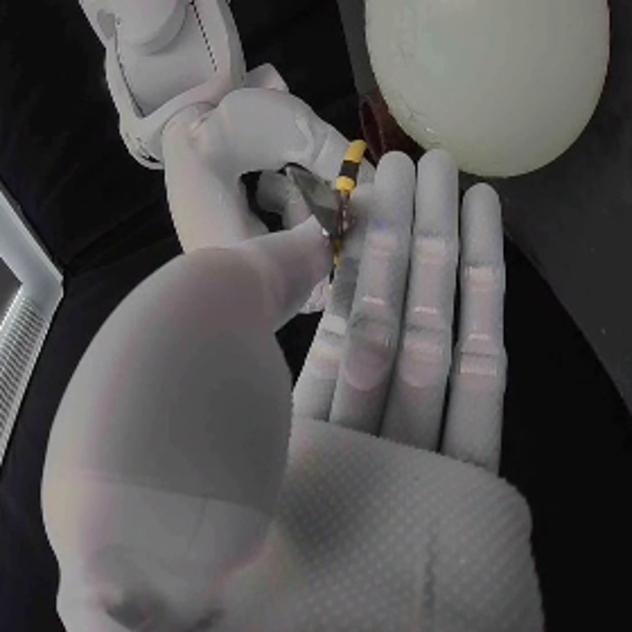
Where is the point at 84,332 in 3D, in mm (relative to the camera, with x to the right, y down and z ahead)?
(-983, 84, 1068)

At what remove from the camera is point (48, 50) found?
70.0cm

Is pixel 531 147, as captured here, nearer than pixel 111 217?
Yes

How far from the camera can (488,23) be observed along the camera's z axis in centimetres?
10.2

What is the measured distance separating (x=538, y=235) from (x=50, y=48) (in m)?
1.53

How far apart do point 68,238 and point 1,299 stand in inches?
16.72

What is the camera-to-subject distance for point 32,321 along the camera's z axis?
1.10 metres

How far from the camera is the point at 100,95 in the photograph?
35.00 inches

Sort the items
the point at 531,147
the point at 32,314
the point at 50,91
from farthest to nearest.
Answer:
the point at 32,314, the point at 50,91, the point at 531,147

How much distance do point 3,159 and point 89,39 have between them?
615mm

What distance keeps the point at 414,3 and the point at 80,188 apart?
58.66 inches

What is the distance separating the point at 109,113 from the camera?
0.94 m

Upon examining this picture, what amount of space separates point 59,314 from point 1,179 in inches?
24.74

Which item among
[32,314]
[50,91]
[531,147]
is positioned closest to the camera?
[531,147]

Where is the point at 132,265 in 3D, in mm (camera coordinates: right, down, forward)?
(-814, -170, 1184)

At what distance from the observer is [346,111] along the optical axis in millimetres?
1051

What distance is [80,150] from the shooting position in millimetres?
963

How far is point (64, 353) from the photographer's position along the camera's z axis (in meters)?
1.05

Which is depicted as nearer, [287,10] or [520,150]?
[520,150]

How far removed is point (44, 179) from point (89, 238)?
12.92 inches

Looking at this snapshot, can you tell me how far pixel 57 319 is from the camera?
3.911 ft

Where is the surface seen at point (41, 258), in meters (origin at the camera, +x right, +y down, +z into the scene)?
(-1.346, -0.195, 1.100)
